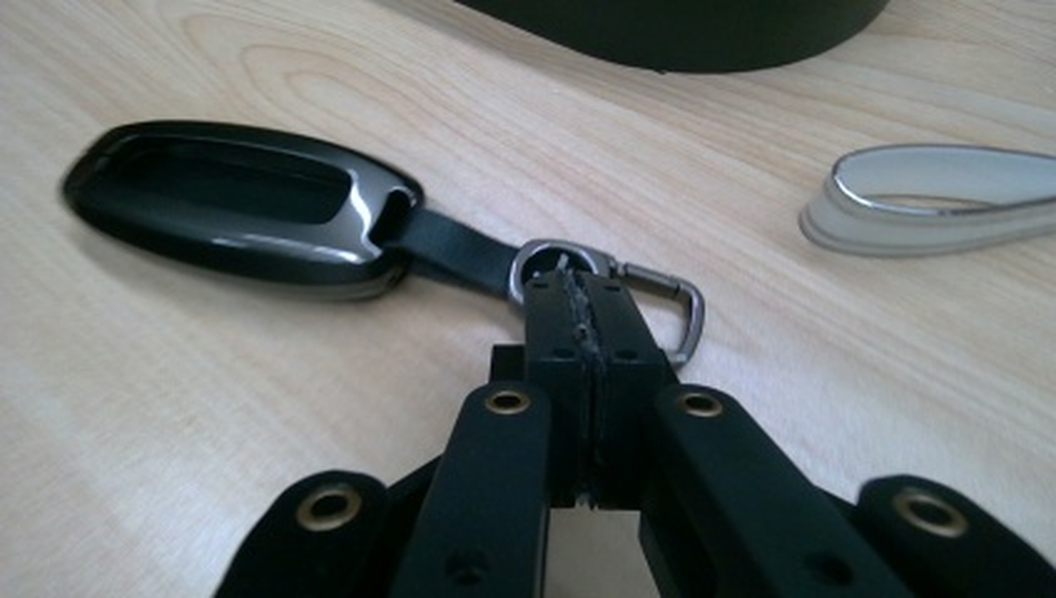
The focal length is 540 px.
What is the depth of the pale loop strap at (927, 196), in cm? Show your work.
Actual size: about 2.5 cm
Edges: (927, 145), (927, 252)
Apparent size = 252 - 145 = 107 px
Depth = focal length * actual size / apparent size = 540 * 2.5 / 107 = 12.6 cm
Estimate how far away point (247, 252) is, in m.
0.116
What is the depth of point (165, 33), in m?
0.175
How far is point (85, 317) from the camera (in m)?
0.124
